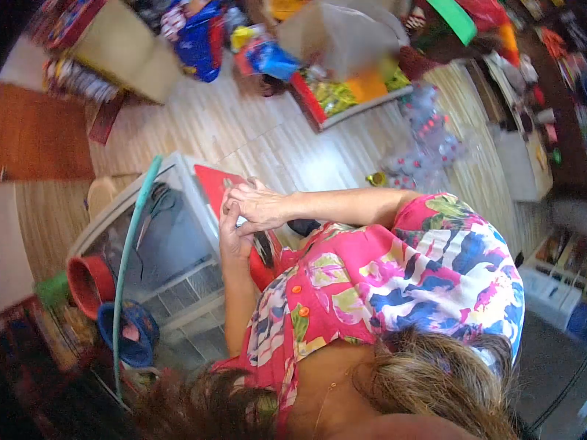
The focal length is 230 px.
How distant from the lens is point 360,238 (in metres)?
0.287

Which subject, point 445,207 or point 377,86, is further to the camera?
point 377,86

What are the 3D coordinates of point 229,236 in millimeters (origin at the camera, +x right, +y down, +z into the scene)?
(-117, 29, 397)

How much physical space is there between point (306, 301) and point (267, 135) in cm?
114.3

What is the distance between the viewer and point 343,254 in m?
0.268

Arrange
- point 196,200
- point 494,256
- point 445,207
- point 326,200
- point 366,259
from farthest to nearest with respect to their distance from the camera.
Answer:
1. point 196,200
2. point 326,200
3. point 366,259
4. point 445,207
5. point 494,256

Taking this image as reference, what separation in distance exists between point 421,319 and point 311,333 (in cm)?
11.5

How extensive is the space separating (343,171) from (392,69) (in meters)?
0.660

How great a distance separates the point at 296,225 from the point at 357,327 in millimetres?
984

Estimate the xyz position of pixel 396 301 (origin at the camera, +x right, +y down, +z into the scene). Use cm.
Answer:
(9.0, 7.3, 17.5)

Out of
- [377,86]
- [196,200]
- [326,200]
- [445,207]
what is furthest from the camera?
[377,86]

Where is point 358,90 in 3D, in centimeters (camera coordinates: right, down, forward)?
(32.6, -67.2, 99.0)

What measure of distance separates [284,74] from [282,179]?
0.602 meters

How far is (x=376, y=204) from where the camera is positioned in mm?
335

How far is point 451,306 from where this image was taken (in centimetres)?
12.9

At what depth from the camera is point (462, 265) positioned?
14.3 cm

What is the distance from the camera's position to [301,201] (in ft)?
1.275

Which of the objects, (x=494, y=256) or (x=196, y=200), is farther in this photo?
(x=196, y=200)

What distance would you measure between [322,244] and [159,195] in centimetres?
43.8

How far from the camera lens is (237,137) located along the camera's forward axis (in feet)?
4.028

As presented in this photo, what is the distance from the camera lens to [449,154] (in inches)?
41.01

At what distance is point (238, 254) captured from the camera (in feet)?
1.328
